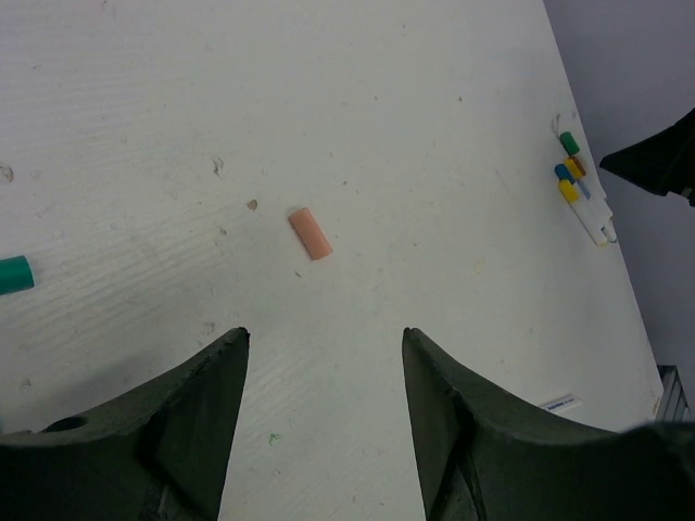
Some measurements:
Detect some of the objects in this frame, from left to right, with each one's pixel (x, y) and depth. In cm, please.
- green capped marker: [15, 272]; 15.5 cm
- orange eraser: [317, 246]; 25.1 cm
- green capped marker: [567, 139]; 51.9 cm
- white marker: [591, 221]; 52.8 cm

